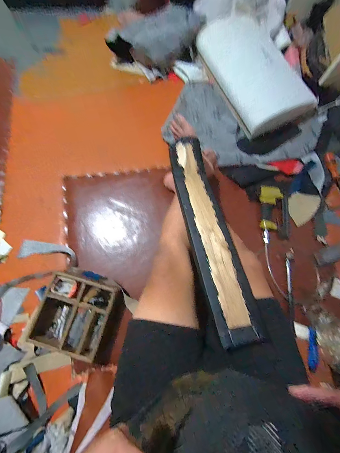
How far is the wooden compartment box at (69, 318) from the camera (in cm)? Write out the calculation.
Endpoints: (38, 305), (118, 329)
Actual span ≈ 27.6 cm
Span in pixels = √((118 - 38)² + (329 - 305)²) = 84 px
Focal length ≈ 190 px
Distance from the camera = focal length · actual span / span in pixels = 190 · 27.6 / 84 = 62.4 cm
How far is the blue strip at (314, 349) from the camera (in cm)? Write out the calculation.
Endpoints: (313, 328), (313, 372)
Actual span ≈ 14.8 cm
Span in pixels = 372 - 328 = 44 px
Distance from the camera = focal length · actual span / span in pixels = 190 · 14.8 / 44 = 63.9 cm
